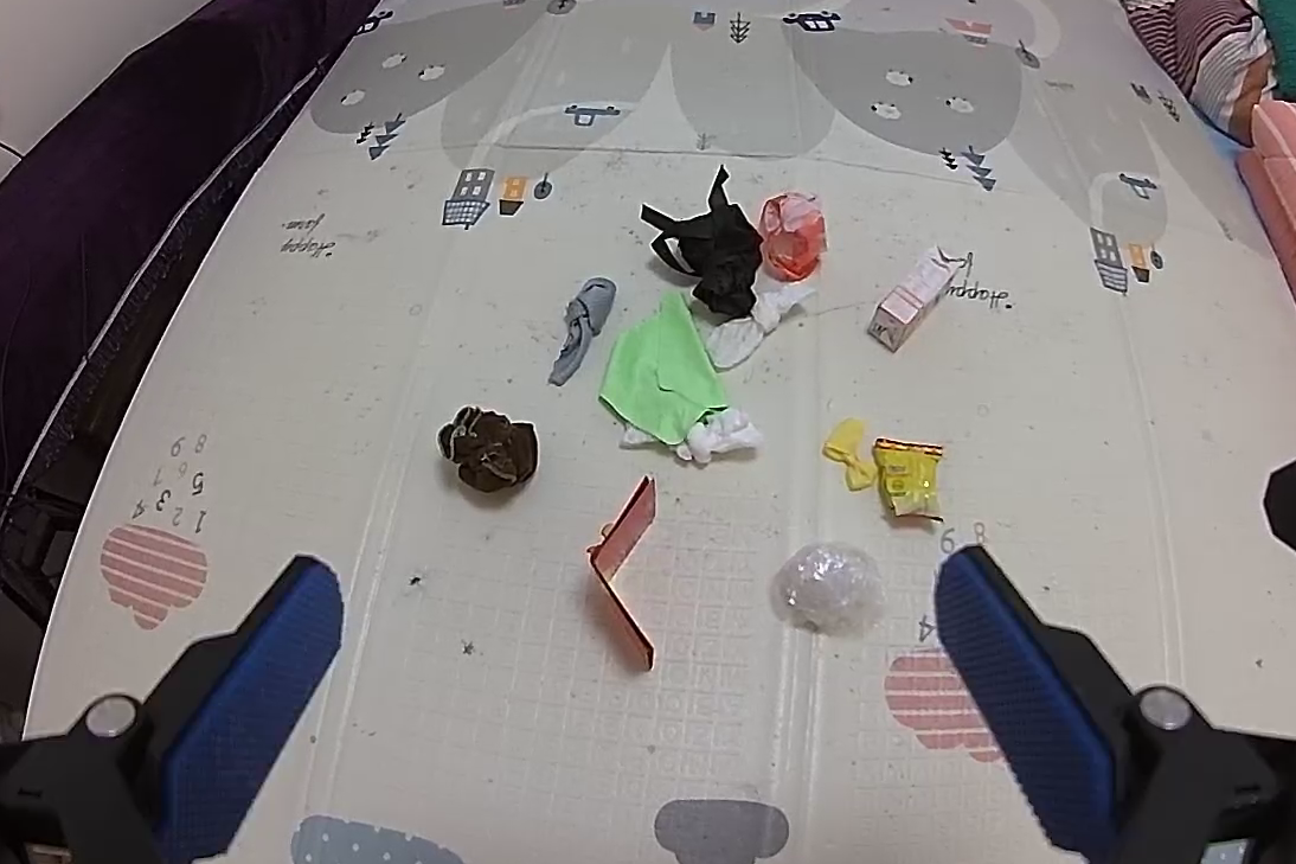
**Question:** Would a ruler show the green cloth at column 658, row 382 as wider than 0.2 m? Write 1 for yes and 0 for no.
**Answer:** 0

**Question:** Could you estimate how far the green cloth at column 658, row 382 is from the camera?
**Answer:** Close to 0.692 m.

